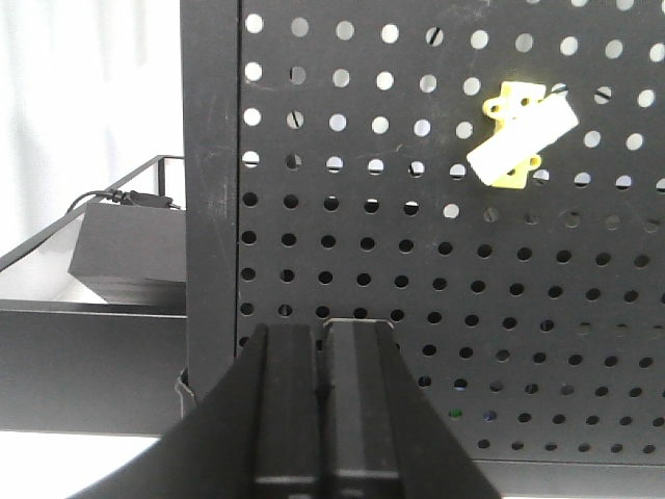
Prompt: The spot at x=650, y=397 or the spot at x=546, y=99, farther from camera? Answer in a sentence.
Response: That would be the spot at x=650, y=397.

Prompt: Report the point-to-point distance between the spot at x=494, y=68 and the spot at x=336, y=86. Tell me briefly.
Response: ~5.6cm

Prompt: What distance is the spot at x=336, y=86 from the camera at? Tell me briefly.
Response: Approximately 18.3cm.

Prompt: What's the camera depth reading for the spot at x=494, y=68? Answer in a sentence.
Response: The spot at x=494, y=68 sits about 18.1cm away.

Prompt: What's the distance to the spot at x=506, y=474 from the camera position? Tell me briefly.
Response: Around 24.0cm.

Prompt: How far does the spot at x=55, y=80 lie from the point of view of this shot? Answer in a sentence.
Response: Its depth is about 87.0cm.

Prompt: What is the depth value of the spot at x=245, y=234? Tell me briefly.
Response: About 20.5cm from the camera.

